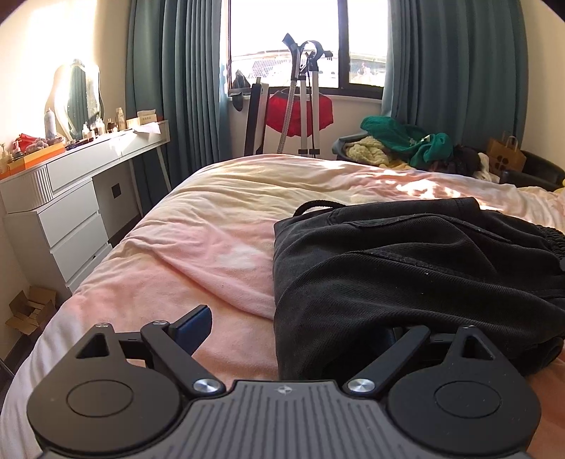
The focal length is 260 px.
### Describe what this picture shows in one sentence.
A dark garment lies bunched up on a bed with a pink and cream cover, with black gripper parts in the foreground and a white desk, curtains and a window behind.

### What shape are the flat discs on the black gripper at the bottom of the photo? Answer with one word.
Round

### Work out how far point <489, 116> is from the camera's viewpoint. Measure in feet. Roughly is fine.
5 feet.

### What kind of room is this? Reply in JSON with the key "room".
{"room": "bedroom"}

### What is the Euclidean distance between the white dresser at pixel <71, 198> and point <295, 178> in feet? Roughly is fine.
3 feet.

### Is point <97, 182> more remote from the camera than the white dresser at pixel <71, 198>? Answer yes or no.
Yes.

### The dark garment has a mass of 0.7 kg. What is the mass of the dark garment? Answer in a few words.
0.7 kg

### Depth of point <139, 294> from the viewer in feet? Roughly is fine.
1 foot.

